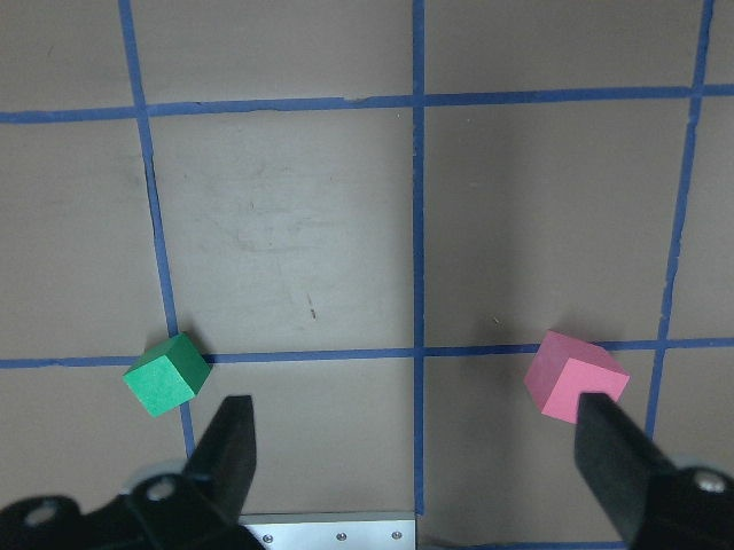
Operator: What's the camera's distance to the surface at (264, 105)? Use cm. Roughly is fine. Spell it out.
Robot: forty-six centimetres
Operator: Based on this photo, what's the distance between the surface at (264, 105) and the surface at (716, 473)? Use cm. Roughly is fine. Spell it out.
Robot: forty-three centimetres
Operator: Quick one: depth of the surface at (401, 47)? Use cm. Roughly is fine. Spell it out.
Robot: forty-five centimetres
Operator: Between the surface at (596, 327) and the surface at (716, 473), which is at greater depth?
Robot: the surface at (596, 327)
